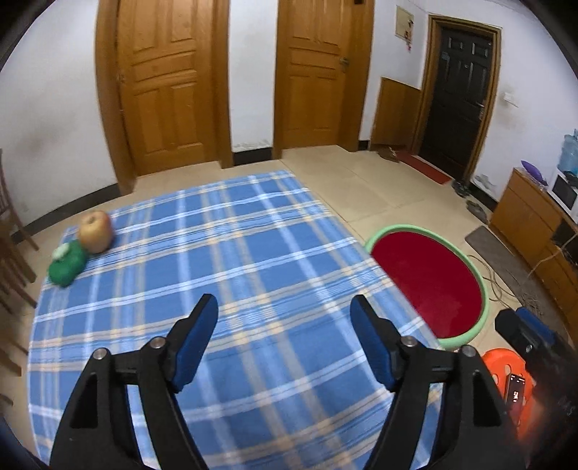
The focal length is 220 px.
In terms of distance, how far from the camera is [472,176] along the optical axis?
171.6cm

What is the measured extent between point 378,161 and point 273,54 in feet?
4.77

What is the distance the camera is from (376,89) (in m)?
1.76

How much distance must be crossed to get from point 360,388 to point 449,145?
2.86 m

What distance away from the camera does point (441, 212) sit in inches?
56.48

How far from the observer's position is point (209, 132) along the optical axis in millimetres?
1655

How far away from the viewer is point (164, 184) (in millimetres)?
1551

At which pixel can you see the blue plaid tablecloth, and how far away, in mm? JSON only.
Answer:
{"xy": [217, 252], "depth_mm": 291}

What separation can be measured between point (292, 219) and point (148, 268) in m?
0.23

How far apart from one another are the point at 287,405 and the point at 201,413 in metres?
0.08

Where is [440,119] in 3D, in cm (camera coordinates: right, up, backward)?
(187.0, 144.9, -191.8)

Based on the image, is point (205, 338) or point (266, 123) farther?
point (266, 123)

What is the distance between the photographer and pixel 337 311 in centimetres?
23.3

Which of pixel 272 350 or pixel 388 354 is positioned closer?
pixel 388 354

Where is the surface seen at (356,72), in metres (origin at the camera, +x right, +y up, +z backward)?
(0.686, 1.630, -1.646)

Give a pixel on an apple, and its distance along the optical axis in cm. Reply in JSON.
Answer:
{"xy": [95, 231], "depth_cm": 24.7}

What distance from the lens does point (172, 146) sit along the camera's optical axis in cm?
161.6

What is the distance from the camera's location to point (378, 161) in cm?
204.2
